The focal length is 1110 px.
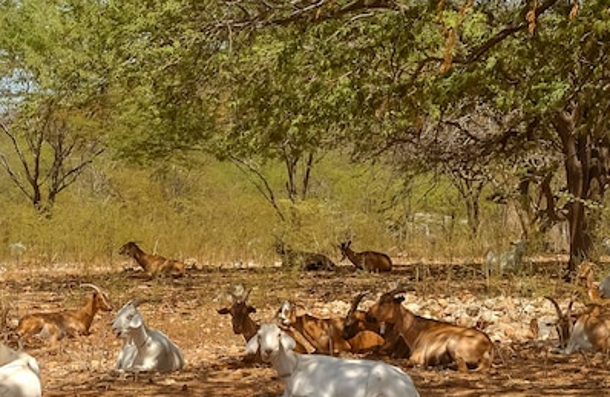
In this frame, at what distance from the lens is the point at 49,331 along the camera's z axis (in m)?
11.8

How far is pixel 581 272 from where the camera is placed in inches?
539

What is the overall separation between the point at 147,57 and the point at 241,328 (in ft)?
13.8

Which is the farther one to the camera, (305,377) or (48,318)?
(48,318)

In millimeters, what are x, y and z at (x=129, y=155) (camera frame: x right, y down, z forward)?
(-3934, -959, 25231)

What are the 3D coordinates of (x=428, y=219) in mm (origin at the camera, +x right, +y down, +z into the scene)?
(2620, 455, 23543)

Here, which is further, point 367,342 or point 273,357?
point 367,342

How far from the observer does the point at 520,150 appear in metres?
17.4

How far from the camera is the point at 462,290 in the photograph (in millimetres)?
14880

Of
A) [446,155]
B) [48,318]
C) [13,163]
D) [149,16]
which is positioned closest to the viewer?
[48,318]

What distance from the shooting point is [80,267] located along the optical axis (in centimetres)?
2126

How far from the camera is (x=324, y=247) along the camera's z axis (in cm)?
2269

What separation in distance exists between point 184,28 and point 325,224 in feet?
33.8

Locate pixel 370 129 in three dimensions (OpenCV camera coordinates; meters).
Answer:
(0.98, -1.04, 16.73)

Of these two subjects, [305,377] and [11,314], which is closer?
[305,377]

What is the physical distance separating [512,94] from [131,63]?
459 cm

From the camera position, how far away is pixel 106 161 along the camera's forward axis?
35309 mm

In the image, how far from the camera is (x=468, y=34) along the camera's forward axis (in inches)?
485

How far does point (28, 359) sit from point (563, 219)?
1128 cm

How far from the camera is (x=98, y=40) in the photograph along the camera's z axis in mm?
16562

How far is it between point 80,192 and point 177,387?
91.2 ft

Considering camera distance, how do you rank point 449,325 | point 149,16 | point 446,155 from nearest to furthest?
point 449,325 → point 149,16 → point 446,155

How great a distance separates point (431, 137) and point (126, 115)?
262 inches
